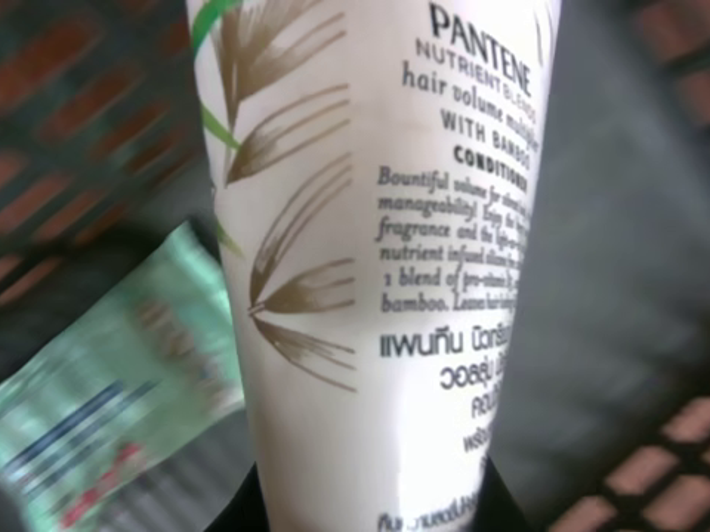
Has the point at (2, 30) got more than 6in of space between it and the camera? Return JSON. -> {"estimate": false}
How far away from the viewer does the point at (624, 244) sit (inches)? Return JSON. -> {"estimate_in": 9.2}
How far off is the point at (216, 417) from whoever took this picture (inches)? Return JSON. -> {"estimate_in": 7.8}
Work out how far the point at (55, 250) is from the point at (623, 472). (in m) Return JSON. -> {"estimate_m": 0.259}
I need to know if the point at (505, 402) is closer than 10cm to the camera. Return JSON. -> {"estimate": false}
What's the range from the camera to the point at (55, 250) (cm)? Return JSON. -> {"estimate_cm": 17.9}
